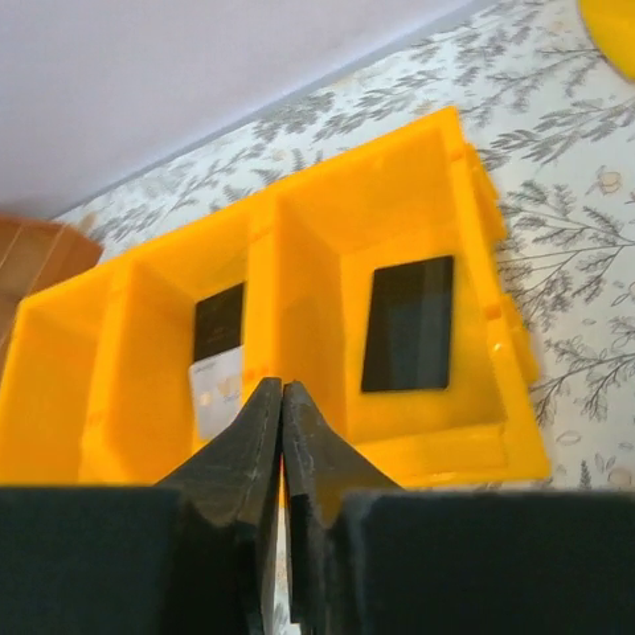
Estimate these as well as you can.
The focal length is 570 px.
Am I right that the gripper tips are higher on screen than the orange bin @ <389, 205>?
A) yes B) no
B) no
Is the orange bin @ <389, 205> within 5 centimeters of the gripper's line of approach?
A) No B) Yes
A) No
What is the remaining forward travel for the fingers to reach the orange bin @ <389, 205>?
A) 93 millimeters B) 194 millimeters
B) 194 millimeters
